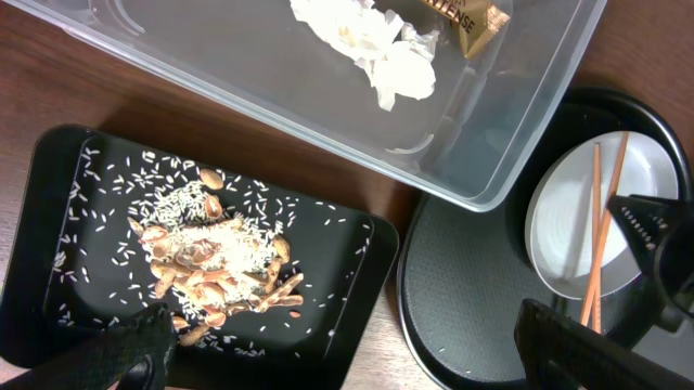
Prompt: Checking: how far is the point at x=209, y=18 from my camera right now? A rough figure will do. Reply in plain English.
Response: The camera is separated from the point at x=209, y=18 by 27 centimetres.

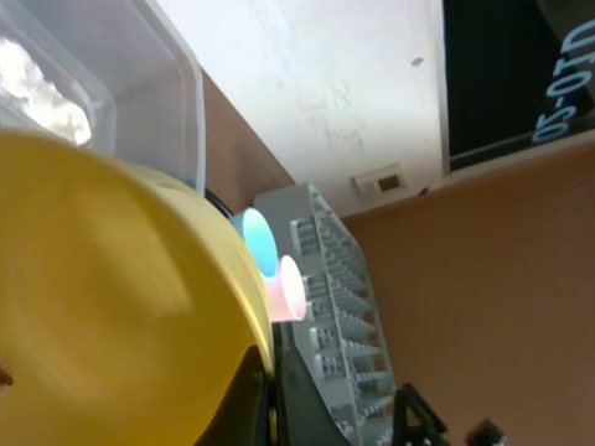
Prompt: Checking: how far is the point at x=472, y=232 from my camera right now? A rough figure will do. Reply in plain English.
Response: The camera is separated from the point at x=472, y=232 by 112 centimetres.

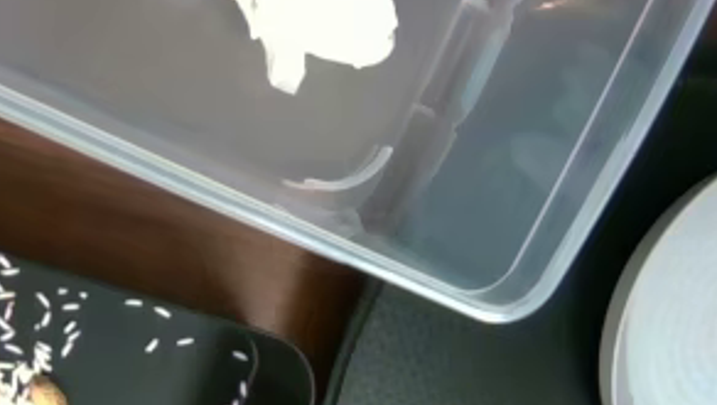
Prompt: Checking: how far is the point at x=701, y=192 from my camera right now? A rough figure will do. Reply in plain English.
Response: The camera is separated from the point at x=701, y=192 by 39 centimetres.

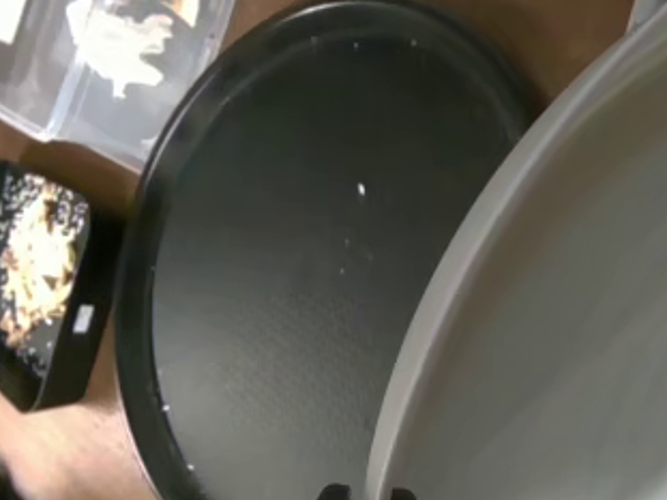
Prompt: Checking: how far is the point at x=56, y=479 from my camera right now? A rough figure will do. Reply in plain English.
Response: The camera is separated from the point at x=56, y=479 by 60 centimetres.

